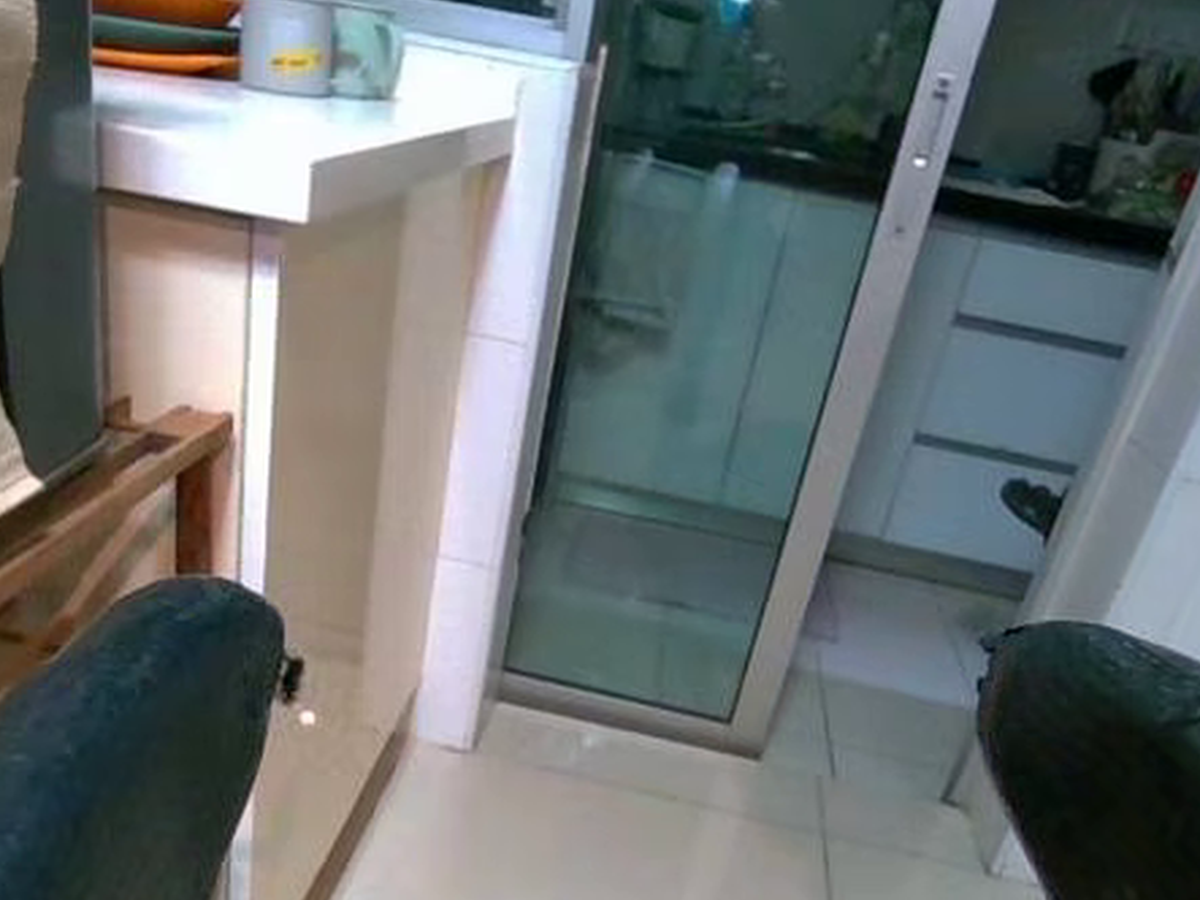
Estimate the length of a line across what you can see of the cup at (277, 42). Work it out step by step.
Physical size ≈ 7.3 cm
Opposite edges: (242, 39), (331, 47)
Size in the image = √((331 − 242)² + (47 − 39)²) = 89 px
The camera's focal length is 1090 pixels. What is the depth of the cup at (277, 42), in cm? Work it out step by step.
Distance = focal length × physical size / size in the image = 1090 × 7.3 / 89 = 89.4 cm
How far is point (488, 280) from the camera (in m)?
1.10
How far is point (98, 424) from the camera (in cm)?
55.5
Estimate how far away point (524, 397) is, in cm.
115.2
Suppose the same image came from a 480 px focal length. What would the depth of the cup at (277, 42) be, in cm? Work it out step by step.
Distance = focal length × physical size / size in the image = 480 × 7.3 / 89 = 39.4 cm
